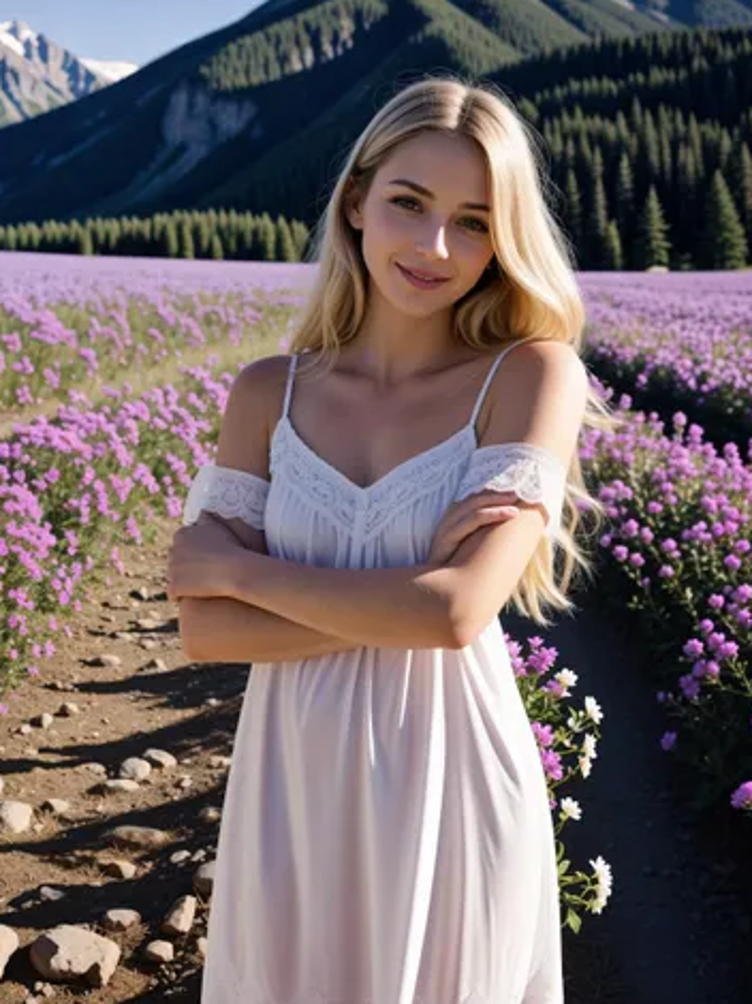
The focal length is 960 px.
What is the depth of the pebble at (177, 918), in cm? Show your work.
Opposite edges: (189, 895), (173, 937)
Actual span ≈ 16.0 cm
Span in pixels = √((189 − 173)² + (937 − 895)²) = 45 px
Depth = focal length × actual span ÷ span in pixels = 960 × 16.0 ÷ 45 = 341.3 cm
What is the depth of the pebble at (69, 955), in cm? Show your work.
Opposite edges: (29, 950), (119, 959)
Actual span ≈ 29.6 cm
Span in pixels = √((119 − 29)² + (959 − 950)²) = 90 px
Depth = focal length × actual span ÷ span in pixels = 960 × 29.6 ÷ 90 = 315.7 cm
